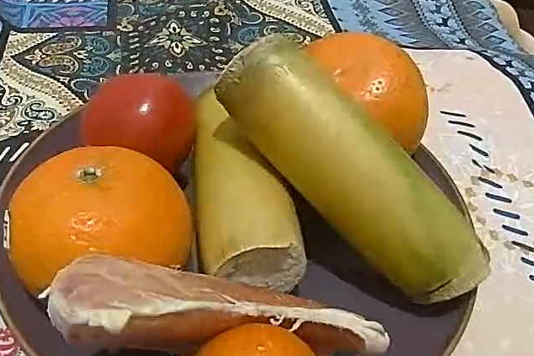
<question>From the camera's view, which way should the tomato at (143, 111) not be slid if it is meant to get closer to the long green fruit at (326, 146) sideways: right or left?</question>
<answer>left</answer>
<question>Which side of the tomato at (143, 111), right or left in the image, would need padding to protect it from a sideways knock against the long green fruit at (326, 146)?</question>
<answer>right</answer>
